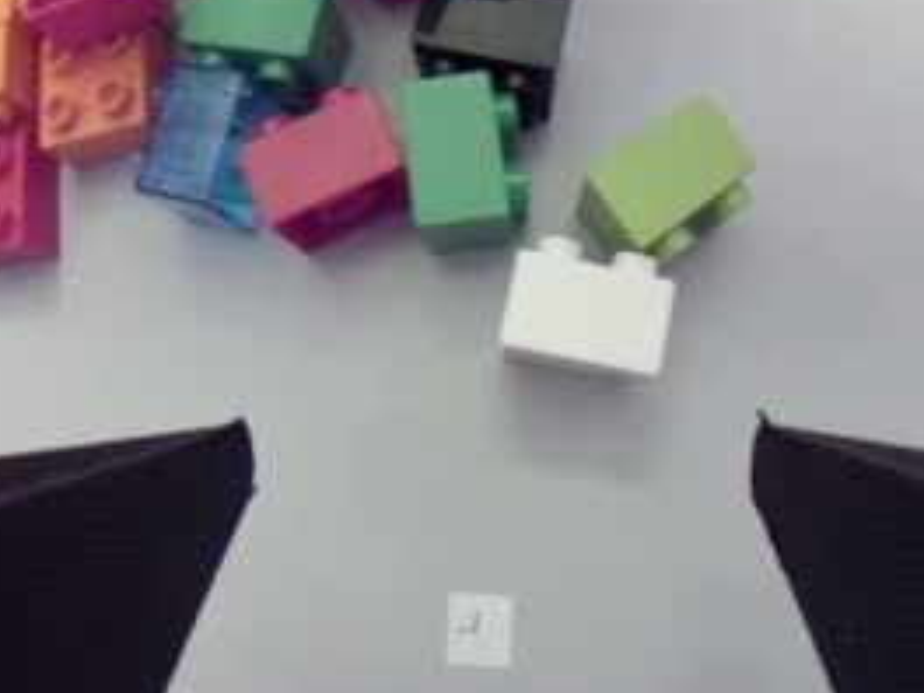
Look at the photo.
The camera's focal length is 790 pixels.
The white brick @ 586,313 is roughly 0.8 inches across.
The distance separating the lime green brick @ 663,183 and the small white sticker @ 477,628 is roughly 4.3 inches.
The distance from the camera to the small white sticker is 6.7 inches.
